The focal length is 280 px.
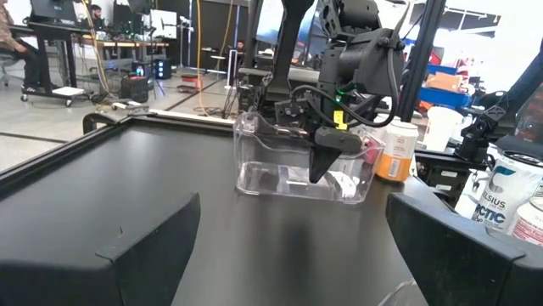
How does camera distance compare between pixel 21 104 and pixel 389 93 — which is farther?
pixel 21 104

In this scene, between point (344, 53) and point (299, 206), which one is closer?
point (344, 53)

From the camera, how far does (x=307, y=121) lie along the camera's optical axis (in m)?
0.422

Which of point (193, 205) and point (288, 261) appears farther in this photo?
point (288, 261)

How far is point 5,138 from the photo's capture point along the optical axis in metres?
2.768

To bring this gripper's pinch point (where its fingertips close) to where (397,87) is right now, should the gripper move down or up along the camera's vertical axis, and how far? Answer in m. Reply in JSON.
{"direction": "up", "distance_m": 0.102}

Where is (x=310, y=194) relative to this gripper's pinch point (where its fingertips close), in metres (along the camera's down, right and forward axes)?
(0.051, 0.058, 0.393)

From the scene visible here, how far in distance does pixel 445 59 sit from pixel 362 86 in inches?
166.00

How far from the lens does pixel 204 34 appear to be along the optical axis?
4084mm

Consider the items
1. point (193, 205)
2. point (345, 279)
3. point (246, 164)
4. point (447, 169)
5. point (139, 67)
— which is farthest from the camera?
point (139, 67)

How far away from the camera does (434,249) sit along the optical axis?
0.083 meters

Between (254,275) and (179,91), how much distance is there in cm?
444.7

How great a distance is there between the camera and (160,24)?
4030 mm

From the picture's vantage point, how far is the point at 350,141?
0.360 metres

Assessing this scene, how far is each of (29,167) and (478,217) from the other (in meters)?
0.696

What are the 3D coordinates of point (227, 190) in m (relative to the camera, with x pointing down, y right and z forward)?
(0.063, -0.082, 0.493)

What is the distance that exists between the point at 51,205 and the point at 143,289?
0.427 m

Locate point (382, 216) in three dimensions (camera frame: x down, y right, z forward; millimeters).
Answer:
(107, 191, 482)

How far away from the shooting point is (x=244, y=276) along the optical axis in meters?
0.312

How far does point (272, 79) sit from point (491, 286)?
2.112 feet

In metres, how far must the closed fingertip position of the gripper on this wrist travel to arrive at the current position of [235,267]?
0.247

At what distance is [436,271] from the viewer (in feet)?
0.270

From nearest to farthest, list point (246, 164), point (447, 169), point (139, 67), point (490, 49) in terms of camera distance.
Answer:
point (246, 164)
point (447, 169)
point (490, 49)
point (139, 67)

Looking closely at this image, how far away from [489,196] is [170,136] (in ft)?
2.225

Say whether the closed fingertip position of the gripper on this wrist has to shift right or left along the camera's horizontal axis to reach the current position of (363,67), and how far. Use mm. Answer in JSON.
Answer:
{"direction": "right", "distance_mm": 96}

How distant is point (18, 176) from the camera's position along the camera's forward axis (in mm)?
430

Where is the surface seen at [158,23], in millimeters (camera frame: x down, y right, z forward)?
(-1943, -1704, 4018)
